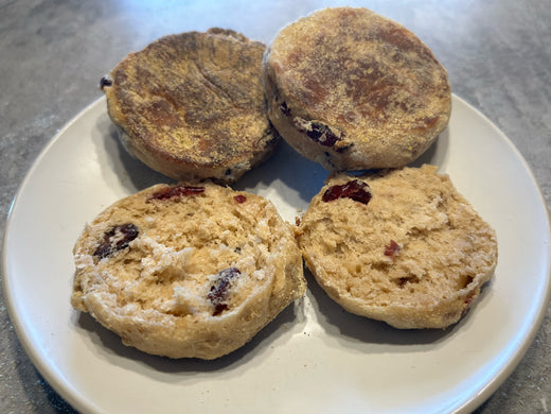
depth reading for the toasted muffin top at (358, 86): 28.3 centimeters
viewer distance to the red cranberry bit at (176, 192): 27.0 centimeters
the red cranberry bit at (176, 192)–the toasted muffin top at (358, 86) distance: 9.2 centimeters
